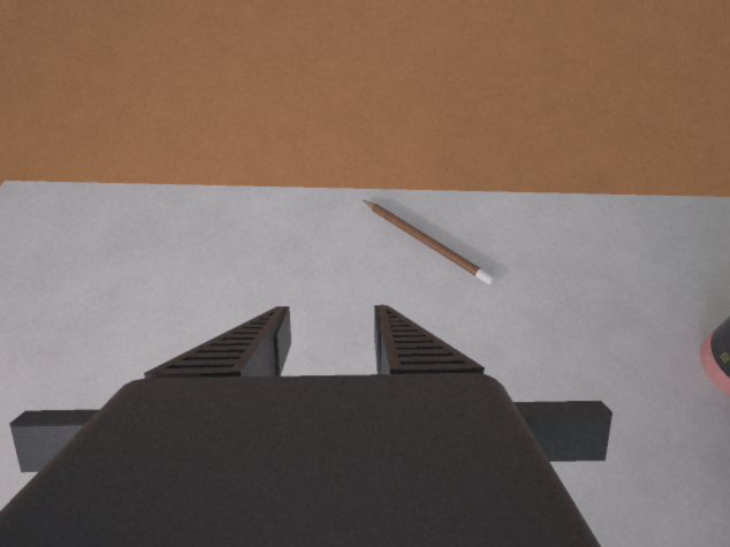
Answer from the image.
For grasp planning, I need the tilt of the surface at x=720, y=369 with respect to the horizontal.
around 89°
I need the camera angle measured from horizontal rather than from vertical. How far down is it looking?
around 55°
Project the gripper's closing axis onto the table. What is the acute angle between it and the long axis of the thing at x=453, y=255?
around 44°
